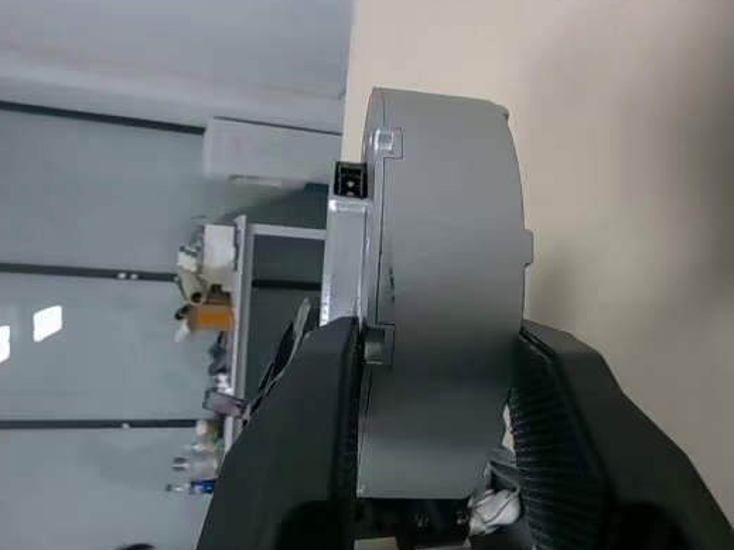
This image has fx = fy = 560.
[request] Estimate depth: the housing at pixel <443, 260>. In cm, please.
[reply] 9.0 centimeters.
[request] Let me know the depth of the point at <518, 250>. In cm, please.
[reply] 9.0 centimeters.
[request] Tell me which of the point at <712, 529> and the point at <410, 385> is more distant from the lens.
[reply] The point at <410, 385>.
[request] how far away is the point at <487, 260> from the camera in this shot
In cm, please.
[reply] 9.0 centimeters.
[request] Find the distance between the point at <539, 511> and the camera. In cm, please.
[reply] 7.8 centimeters.
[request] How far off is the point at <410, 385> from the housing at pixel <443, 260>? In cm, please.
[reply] 2.1 centimeters.
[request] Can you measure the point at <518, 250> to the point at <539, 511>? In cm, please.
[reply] 3.9 centimeters.
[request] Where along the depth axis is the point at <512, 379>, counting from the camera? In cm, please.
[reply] 9.1 centimeters.
